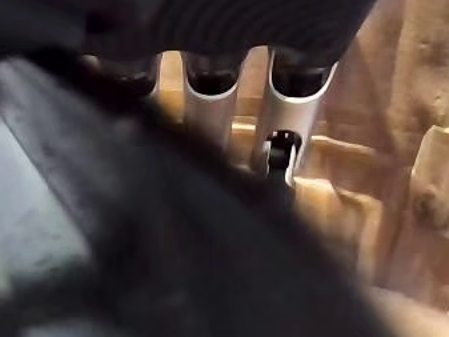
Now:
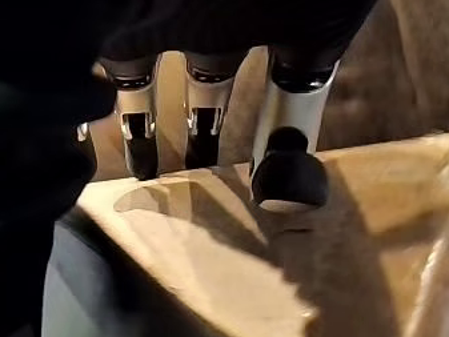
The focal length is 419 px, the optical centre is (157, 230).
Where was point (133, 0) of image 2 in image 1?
on the gripper
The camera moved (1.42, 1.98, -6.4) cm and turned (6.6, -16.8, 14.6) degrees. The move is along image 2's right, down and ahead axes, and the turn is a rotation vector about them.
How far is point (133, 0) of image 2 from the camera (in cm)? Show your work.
Same point in image 1: it moves with the camera, so can't triangulate
Depth ≈ 6.2 cm
